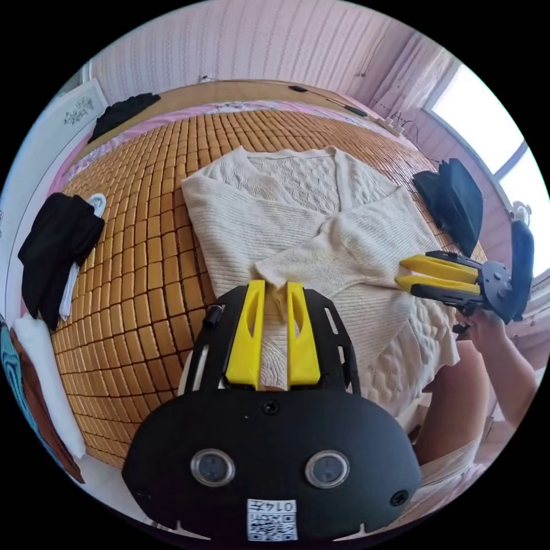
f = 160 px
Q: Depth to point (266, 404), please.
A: Estimated at 4.7cm.
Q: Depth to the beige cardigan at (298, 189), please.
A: Estimated at 24.1cm.
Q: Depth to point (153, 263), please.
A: Estimated at 17.3cm.
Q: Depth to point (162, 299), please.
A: Estimated at 16.2cm.
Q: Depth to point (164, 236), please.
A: Estimated at 18.7cm.
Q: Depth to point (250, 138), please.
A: Estimated at 28.4cm.
